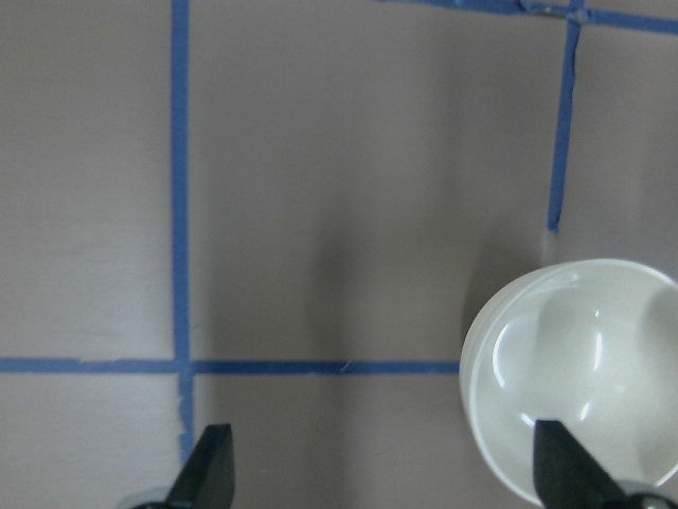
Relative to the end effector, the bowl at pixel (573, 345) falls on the right.
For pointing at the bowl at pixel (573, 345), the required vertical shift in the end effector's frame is down.
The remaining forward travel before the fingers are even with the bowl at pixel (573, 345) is 18.0 centimeters.
